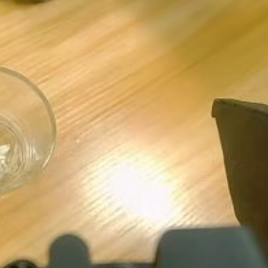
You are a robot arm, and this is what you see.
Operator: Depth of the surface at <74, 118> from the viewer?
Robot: 318 millimetres
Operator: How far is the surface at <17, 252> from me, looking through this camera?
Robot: 276 millimetres
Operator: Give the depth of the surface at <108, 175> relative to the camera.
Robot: 318 millimetres
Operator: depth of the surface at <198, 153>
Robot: 354 millimetres
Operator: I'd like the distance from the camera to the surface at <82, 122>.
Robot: 320 millimetres
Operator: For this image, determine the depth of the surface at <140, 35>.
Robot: 361 millimetres
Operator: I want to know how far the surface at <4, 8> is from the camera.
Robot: 318 millimetres
